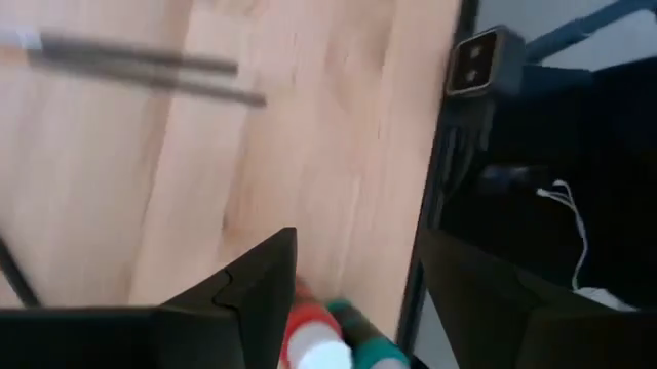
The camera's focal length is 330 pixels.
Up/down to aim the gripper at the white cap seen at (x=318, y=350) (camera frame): down
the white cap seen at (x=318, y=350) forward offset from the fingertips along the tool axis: 1.8 cm
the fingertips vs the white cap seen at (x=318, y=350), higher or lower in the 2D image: higher
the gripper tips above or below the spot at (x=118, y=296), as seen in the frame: above
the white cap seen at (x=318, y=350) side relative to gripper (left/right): left
